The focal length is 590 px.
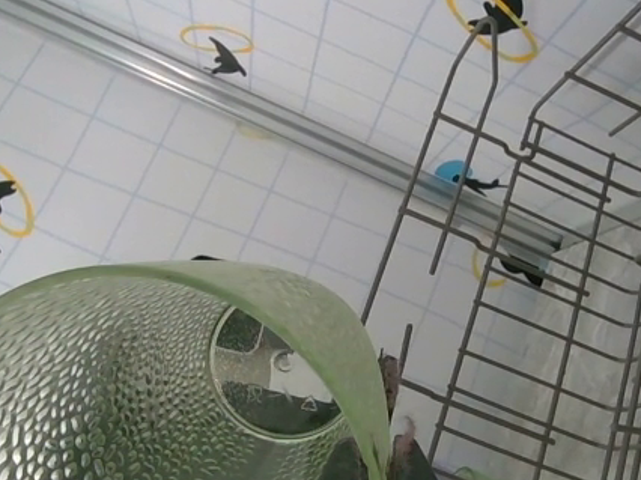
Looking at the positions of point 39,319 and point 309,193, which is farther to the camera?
point 309,193

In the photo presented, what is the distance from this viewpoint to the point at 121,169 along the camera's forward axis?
76.5cm

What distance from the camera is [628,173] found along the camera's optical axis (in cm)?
58.6

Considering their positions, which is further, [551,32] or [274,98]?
[274,98]

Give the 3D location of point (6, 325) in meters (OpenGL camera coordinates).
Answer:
(-0.052, -0.014, -0.101)

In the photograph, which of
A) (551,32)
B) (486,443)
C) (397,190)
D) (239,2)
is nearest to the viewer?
(551,32)

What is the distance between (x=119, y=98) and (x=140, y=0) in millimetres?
148

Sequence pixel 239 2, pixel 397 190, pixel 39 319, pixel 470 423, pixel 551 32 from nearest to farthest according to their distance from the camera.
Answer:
pixel 39 319 < pixel 551 32 < pixel 239 2 < pixel 470 423 < pixel 397 190

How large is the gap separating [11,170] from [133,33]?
0.225m

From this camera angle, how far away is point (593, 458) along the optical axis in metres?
0.482

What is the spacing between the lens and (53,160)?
2.484 ft

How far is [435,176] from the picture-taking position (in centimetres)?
78.0

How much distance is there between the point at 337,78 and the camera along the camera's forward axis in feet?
2.155

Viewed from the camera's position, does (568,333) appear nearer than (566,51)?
No

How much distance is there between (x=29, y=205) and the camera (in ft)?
2.437

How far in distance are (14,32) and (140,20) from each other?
0.629ft

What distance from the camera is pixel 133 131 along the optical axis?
2.545 ft

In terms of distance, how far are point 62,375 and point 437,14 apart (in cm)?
46.4

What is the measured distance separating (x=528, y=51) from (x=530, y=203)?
293mm

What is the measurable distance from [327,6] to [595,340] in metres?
0.411

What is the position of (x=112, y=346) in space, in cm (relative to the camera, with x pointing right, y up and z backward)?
(-4.4, -2.3, -12.7)

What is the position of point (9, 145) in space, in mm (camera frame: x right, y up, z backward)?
(-381, 117, -754)

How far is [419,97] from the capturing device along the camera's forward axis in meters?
0.622
